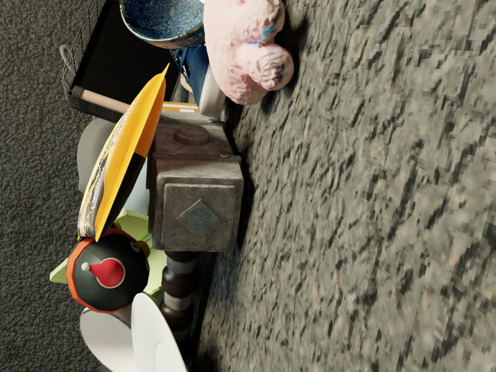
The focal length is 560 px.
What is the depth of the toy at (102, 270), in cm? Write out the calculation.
Edges: (111, 226), (111, 313)
Actual span ≈ 9.9 cm
Apparent span = 313 - 226 = 87 px
Distance = focal length × actual span / apparent span = 560 × 9.9 / 87 = 63.7 cm
